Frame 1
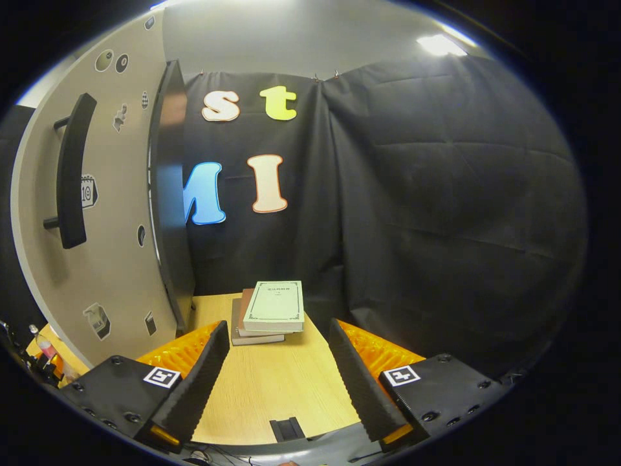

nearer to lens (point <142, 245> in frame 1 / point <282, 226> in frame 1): point <142, 245> in frame 1
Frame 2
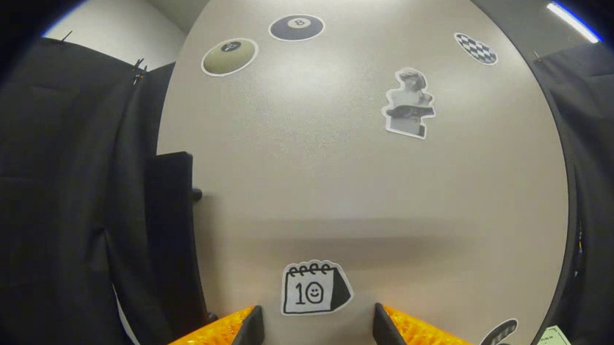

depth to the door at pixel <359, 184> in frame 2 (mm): 139
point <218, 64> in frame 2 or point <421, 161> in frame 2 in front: point <421, 161> in frame 2
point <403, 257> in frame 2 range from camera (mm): 130
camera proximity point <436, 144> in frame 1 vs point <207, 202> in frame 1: point <436, 144> in frame 1
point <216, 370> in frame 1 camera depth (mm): 90
